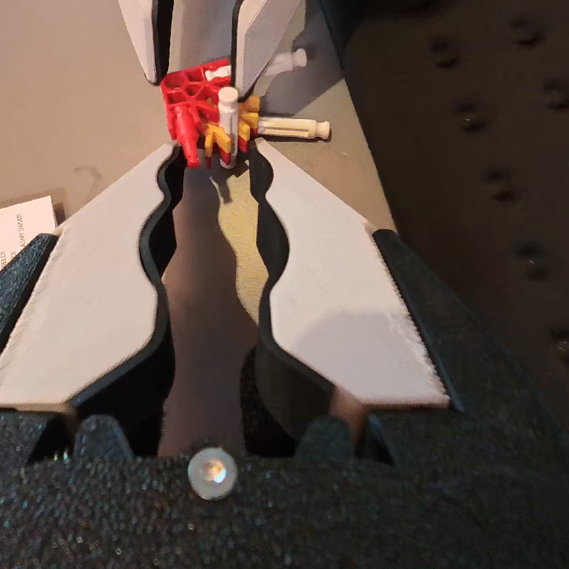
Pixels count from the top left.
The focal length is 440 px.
From the viewpoint of this photo, the point at [42, 58] is 155 millimeters away.
The pale grey worktop at [17, 9] lies at a distance from the point at [30, 395] of about 181 millimeters.
The segment joining the point at [457, 333] and the point at [430, 358] has a length of 8 millimeters.
The pale grey worktop at [17, 9] appears at a camera distance of 156 millimeters.
The point at [430, 358] sits 76 millimeters from the camera.
The point at [148, 113] has a depth from the camera of 153 millimeters.
Of the point at [350, 23] and the point at [349, 425], the camera is closer to the point at [349, 425].
